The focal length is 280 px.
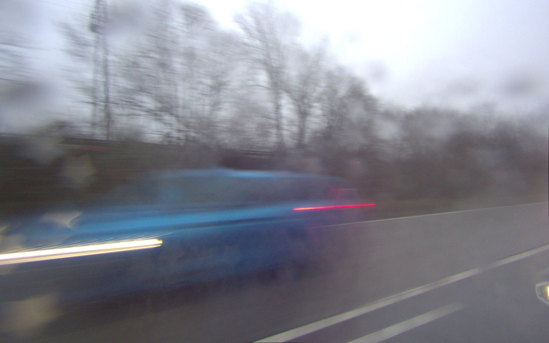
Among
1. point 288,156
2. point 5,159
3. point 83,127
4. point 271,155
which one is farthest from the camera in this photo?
point 271,155

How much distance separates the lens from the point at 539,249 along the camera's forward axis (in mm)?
6049

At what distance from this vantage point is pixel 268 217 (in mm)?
3690

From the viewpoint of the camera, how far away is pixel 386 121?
3969 cm

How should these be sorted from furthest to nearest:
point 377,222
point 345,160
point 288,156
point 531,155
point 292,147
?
1. point 531,155
2. point 345,160
3. point 292,147
4. point 288,156
5. point 377,222

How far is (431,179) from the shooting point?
21.7 meters

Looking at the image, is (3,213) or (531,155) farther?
(531,155)

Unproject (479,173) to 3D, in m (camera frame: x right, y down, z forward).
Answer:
(18.86, -0.05, 26.10)

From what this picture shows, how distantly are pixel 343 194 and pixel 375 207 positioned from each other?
2.62ft

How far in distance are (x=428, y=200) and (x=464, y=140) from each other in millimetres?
12934

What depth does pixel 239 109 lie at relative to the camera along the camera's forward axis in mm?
18879

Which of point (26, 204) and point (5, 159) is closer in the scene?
point (26, 204)

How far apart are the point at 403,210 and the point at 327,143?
38.2 feet

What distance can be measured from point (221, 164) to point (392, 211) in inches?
297

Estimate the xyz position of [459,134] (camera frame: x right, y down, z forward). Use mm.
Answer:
(14804, -3017, 22788)

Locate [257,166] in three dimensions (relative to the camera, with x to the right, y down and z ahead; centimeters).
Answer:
(-93, -34, 1354)

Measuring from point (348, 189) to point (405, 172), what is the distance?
1487 cm

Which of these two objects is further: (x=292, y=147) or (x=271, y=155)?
(x=292, y=147)

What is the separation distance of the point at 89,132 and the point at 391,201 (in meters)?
12.5

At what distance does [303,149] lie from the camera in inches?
710

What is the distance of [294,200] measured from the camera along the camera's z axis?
14.1ft

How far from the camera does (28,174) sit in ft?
28.5

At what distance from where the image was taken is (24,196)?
8.58m
